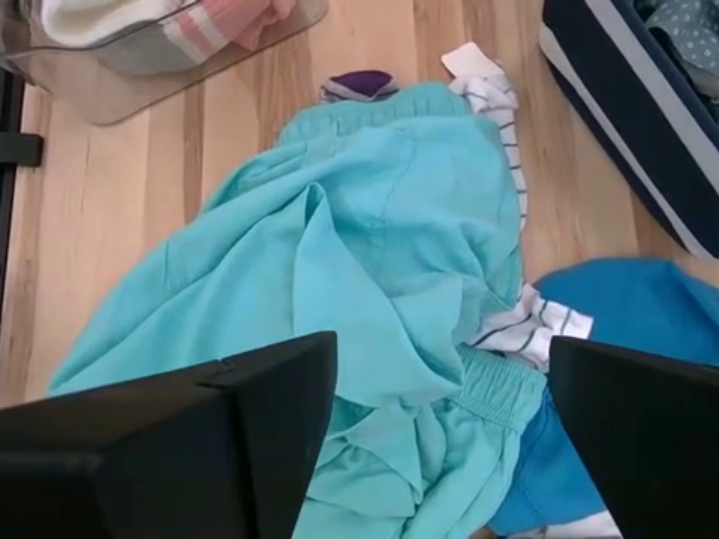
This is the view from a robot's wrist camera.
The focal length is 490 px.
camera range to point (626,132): 35.4 cm
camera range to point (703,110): 26.6 cm
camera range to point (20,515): 4.0 cm
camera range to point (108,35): 33.3 cm
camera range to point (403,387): 25.9 cm
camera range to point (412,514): 30.4 cm
